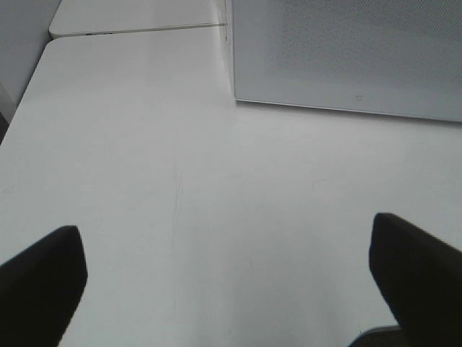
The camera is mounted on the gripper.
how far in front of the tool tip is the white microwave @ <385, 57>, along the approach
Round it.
Looks like 35 centimetres.

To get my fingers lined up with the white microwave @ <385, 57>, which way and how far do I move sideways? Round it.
20 centimetres to the right.

